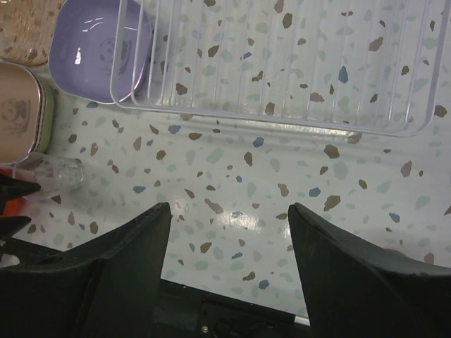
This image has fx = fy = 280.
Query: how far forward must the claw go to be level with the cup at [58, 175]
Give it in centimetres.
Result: Looks like 17.7 centimetres.
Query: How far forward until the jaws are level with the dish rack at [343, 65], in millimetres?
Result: 254 millimetres in the pointing direction.
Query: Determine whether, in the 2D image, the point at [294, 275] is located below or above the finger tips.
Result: In the 2D image, the point at [294, 275] is below the finger tips.
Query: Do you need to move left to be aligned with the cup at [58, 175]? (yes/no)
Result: Yes.
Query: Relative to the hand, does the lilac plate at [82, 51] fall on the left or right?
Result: Left!
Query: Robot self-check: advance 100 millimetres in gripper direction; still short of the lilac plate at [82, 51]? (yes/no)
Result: Yes.
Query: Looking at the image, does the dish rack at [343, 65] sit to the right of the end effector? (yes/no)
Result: Yes.
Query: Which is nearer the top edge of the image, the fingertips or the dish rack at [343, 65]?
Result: The dish rack at [343, 65] is nearer the top of the image than the fingertips.
